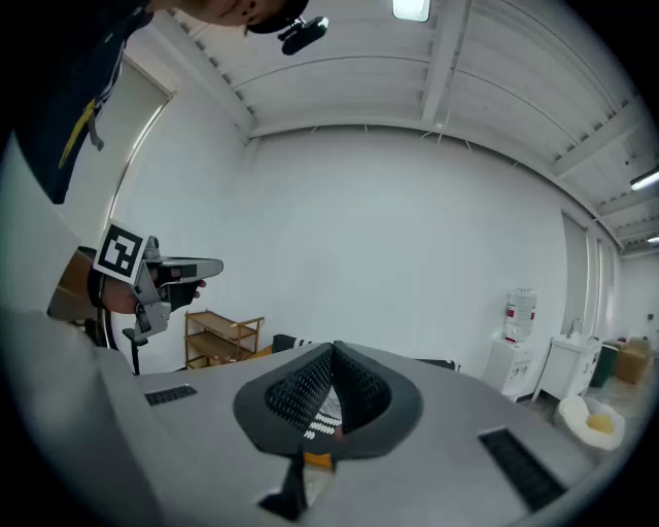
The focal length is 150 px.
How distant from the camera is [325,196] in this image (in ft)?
4.647

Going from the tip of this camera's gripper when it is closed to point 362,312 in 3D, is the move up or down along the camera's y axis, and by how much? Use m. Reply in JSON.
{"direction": "down", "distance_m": 0.337}

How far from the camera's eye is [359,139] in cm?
141.7

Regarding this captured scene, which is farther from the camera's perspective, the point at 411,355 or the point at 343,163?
the point at 343,163

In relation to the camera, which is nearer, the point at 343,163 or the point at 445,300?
the point at 445,300

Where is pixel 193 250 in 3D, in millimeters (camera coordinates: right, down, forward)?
(-1423, -140, 1297)

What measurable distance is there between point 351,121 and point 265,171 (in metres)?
1.123

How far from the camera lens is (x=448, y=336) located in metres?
1.042

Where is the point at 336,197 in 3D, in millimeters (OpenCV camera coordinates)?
(42, -626, 1392)

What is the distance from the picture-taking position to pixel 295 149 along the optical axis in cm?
157.3

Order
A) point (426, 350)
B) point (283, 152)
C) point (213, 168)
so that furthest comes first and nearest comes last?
1. point (283, 152)
2. point (213, 168)
3. point (426, 350)

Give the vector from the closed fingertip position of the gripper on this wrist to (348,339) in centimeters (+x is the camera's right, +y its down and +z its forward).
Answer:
(14.6, 56.8, 111.4)

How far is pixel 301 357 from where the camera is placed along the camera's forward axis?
0.267 feet

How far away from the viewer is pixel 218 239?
162.8cm

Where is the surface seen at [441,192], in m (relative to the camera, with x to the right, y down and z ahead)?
(0.999, -0.651, 1.188)

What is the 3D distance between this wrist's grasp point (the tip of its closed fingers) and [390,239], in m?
1.271

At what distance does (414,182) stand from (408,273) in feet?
2.760

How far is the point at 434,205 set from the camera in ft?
3.916

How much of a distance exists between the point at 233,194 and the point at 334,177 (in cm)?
129.2

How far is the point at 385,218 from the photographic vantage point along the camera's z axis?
1.274 metres

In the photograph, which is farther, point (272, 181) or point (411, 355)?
point (272, 181)

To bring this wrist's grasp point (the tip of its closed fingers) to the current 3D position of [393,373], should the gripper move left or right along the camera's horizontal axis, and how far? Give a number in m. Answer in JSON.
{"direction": "right", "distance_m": 0.036}

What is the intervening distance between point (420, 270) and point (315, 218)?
1014 millimetres

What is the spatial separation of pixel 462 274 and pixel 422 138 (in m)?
1.456

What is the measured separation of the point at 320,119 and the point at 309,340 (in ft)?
7.437

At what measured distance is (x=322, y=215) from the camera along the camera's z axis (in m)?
1.397

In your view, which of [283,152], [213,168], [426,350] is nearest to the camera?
[426,350]
